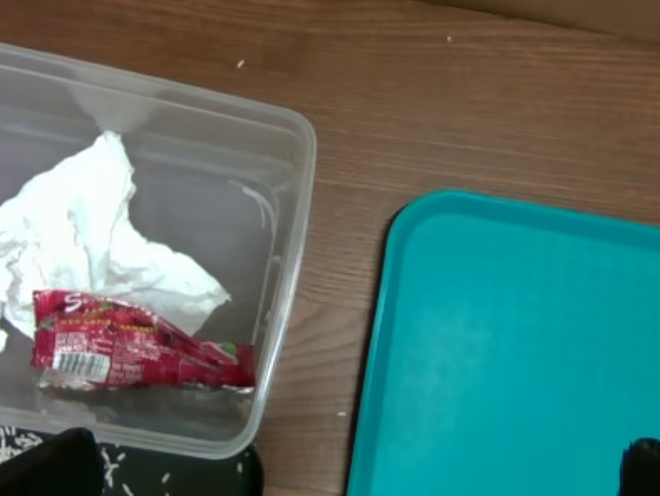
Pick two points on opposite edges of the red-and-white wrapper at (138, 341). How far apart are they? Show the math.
Real span ≈ 12.1 cm
Edge pixels: (36, 339), (242, 344)
Apparent span = sqrt((242 - 36)^2 + (344 - 339)^2) = 206 px
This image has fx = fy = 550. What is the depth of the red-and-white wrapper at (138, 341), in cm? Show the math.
Distance from the camera = focal length * real span / apparent span = 550 * 12.1 / 206 = 32.3 cm
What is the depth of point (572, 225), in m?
0.40
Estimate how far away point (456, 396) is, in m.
0.38
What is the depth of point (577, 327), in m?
0.40
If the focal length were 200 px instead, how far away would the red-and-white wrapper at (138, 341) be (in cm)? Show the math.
Distance from the camera = focal length * real span / apparent span = 200 * 12.1 / 206 = 11.7 cm
